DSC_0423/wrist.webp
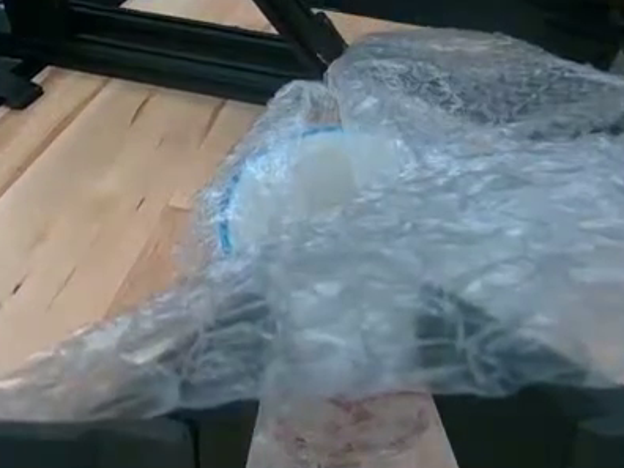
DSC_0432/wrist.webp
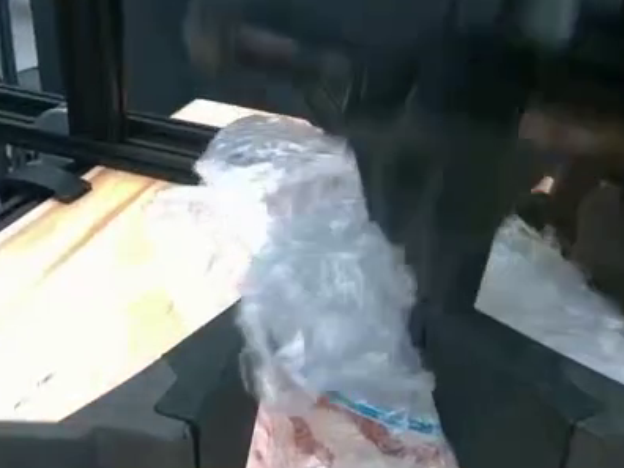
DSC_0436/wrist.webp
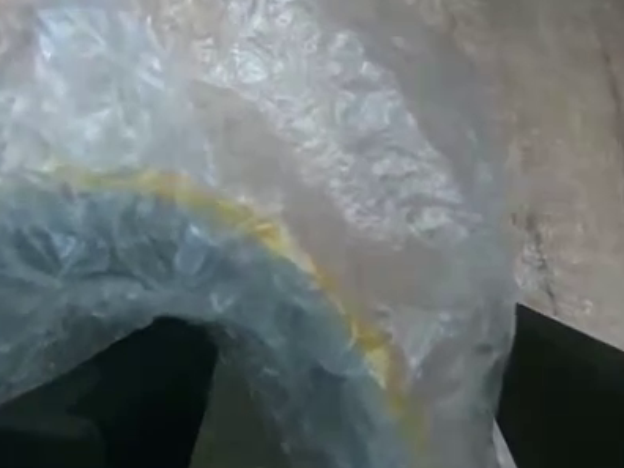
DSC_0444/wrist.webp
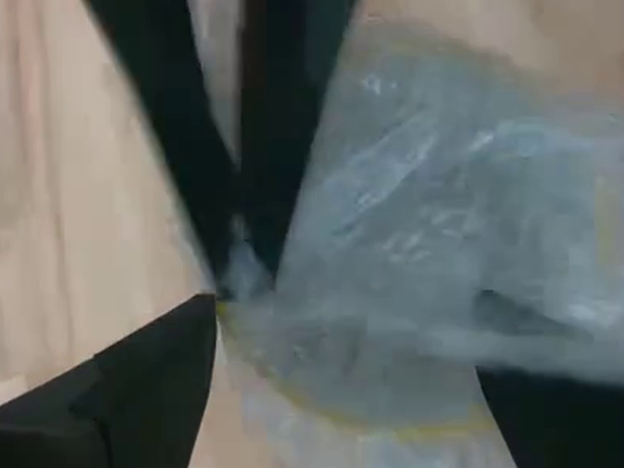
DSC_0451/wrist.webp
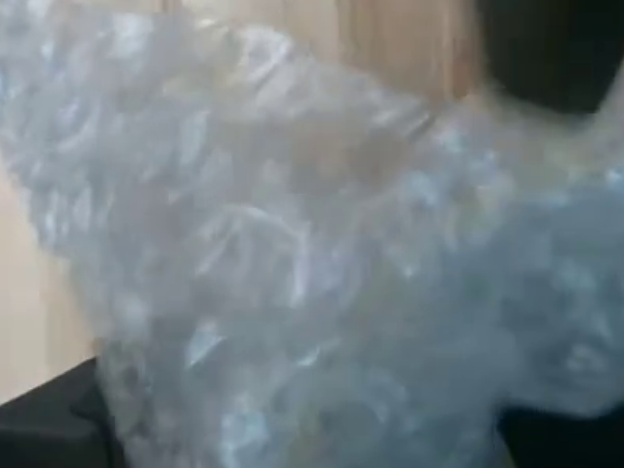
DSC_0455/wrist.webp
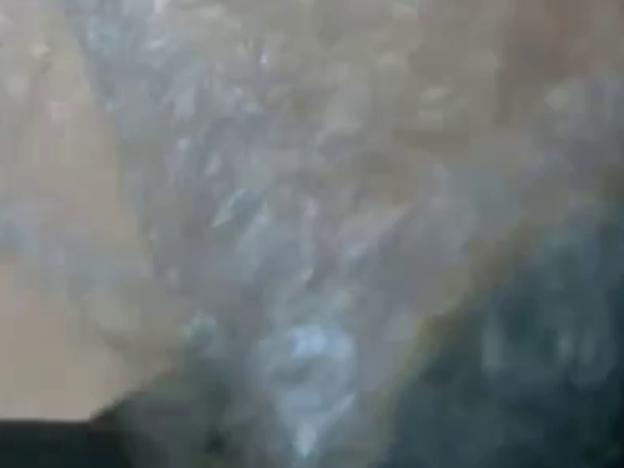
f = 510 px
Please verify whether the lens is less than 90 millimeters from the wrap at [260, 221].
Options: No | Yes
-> No
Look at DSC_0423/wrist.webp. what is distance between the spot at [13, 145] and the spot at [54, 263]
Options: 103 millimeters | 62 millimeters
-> 103 millimeters
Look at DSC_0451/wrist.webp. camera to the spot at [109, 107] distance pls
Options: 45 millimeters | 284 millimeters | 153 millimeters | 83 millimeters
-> 153 millimeters
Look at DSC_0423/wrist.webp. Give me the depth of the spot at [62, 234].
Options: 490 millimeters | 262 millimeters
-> 262 millimeters
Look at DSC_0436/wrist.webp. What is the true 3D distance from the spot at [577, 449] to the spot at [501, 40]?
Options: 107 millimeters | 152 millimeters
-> 152 millimeters
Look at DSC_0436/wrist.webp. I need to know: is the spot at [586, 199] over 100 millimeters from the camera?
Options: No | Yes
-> Yes
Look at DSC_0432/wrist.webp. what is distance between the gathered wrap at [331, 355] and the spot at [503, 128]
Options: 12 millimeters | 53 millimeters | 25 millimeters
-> 53 millimeters
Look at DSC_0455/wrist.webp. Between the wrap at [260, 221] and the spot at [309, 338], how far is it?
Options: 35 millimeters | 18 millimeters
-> 35 millimeters
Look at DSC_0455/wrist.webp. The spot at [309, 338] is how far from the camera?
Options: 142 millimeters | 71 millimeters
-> 142 millimeters
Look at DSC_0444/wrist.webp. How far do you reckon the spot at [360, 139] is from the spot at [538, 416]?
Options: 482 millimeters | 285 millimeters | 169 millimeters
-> 169 millimeters
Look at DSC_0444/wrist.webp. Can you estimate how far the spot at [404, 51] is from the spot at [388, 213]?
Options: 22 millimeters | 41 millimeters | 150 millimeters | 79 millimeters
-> 79 millimeters
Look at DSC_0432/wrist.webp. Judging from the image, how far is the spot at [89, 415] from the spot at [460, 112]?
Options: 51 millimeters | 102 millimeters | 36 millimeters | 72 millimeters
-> 72 millimeters
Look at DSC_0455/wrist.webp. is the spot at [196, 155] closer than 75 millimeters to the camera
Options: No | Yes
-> No
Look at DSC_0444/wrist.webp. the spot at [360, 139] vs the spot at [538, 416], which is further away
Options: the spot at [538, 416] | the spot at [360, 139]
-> the spot at [360, 139]
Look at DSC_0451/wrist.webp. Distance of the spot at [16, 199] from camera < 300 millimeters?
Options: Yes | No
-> Yes
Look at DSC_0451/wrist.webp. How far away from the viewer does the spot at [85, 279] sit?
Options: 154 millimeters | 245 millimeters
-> 154 millimeters
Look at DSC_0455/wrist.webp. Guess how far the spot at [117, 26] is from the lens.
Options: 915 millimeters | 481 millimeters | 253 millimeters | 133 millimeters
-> 133 millimeters
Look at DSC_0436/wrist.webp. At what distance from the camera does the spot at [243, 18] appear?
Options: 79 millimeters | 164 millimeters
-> 164 millimeters
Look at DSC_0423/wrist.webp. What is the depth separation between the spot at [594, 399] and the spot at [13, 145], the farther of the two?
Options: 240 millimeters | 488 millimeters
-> 240 millimeters
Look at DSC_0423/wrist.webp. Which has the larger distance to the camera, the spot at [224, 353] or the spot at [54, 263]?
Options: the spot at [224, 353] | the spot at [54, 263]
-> the spot at [54, 263]
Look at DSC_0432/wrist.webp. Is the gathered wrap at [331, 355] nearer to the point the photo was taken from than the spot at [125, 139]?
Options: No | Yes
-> Yes
